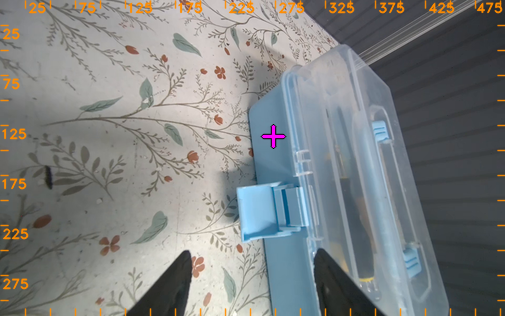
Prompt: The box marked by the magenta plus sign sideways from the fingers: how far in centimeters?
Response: Right 2.6 centimetres

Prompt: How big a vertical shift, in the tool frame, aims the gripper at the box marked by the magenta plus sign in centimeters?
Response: Up 1.9 centimetres

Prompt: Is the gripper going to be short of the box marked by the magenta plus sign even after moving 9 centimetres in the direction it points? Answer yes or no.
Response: Yes

